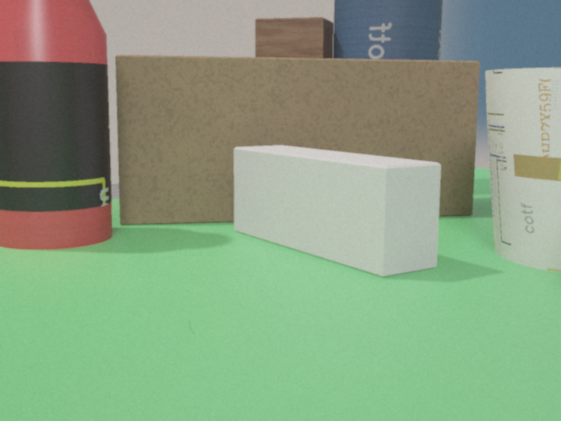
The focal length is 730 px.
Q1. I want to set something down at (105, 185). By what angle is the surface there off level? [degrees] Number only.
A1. 90

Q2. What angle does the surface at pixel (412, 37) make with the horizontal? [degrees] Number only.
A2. 90

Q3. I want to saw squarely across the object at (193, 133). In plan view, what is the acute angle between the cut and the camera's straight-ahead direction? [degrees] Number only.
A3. 11

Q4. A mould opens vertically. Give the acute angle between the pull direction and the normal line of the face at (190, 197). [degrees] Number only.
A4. 90

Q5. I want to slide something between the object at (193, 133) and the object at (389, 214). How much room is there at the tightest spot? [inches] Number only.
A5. 0.5

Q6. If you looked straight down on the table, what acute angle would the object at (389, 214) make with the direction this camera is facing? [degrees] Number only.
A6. 34

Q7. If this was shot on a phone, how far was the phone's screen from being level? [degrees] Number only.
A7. 81

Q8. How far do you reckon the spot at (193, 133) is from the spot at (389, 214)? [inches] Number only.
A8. 5.0

